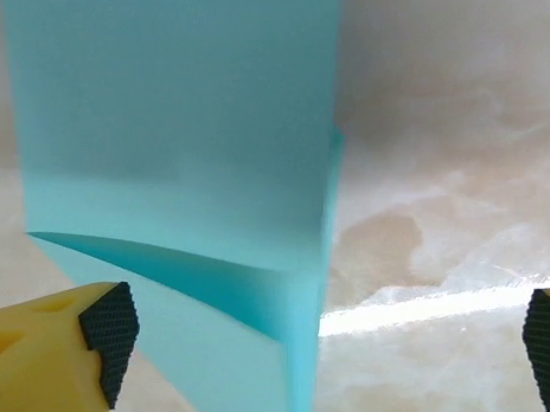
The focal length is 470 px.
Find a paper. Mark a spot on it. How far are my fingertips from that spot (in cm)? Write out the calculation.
Where the fingertips would meet: at (330, 308), depth ≈ 9.4 cm
Paper: at (172, 11), depth ≈ 13.2 cm
Forward = object depth − fingertip depth = 13.2 − 9.4 = 3.8 cm
Right of the fingertips ≈ -4.5 cm
Down from the fingertips ≈ -7.1 cm
Total distance = √(forward² + right² + down²) = √(3.8² + (-4.5)² + (-7.1)²) = 9.2 cm
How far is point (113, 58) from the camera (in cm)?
13.4
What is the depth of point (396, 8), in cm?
13.2
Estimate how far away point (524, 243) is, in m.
0.144
